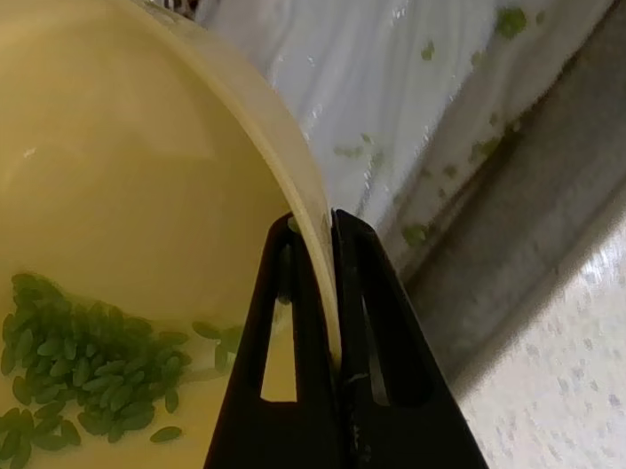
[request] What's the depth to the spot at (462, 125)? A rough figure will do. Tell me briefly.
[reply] I'd estimate 401 millimeters.
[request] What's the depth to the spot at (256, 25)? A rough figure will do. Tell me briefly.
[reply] I'd estimate 403 millimeters.
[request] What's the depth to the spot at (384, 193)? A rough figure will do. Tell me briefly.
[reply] I'd estimate 419 millimeters.
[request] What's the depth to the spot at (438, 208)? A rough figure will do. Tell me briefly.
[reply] I'd estimate 425 millimeters.
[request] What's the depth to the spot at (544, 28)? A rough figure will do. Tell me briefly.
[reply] I'd estimate 369 millimeters.
